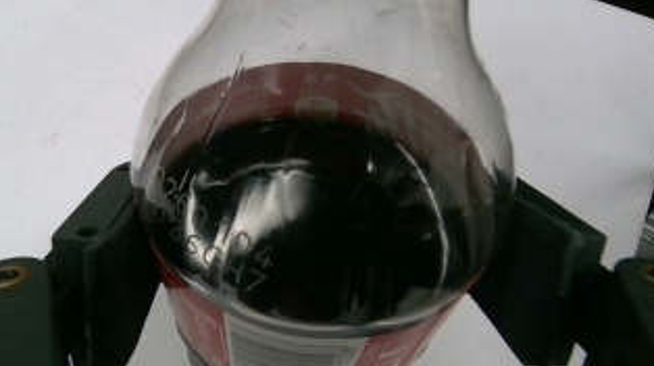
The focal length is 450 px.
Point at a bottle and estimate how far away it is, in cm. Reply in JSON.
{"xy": [323, 177], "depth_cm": 6.8}
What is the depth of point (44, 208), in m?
0.22
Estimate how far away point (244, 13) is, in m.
0.07
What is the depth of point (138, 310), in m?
0.09
